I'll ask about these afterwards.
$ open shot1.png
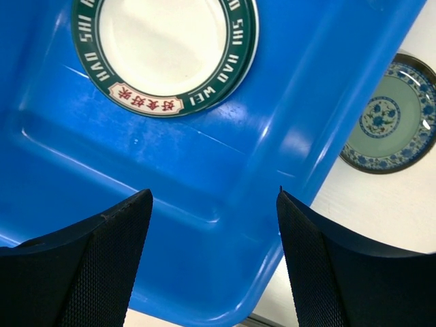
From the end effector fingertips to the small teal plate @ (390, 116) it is 0.309m.
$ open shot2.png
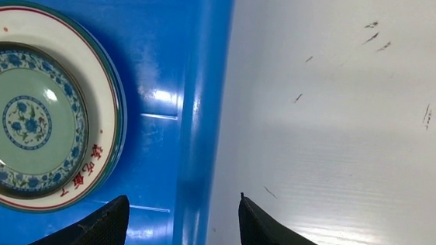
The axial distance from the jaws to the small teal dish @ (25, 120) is 0.143m.
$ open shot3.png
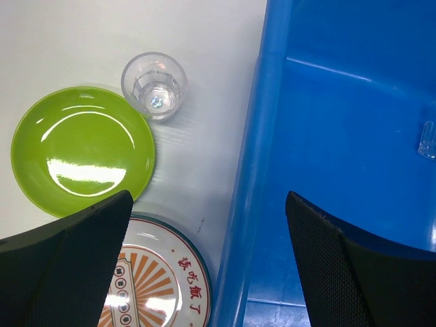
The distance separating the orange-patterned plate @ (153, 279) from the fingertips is 0.215m.
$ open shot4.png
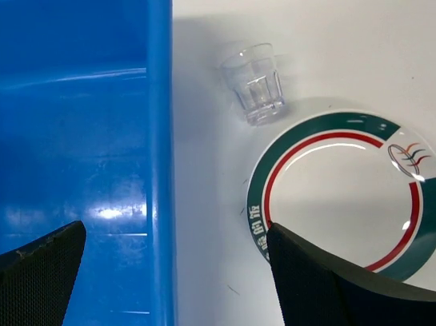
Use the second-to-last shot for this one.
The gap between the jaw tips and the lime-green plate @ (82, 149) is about 0.222m.
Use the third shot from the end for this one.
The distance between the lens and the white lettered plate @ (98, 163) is 0.291m.
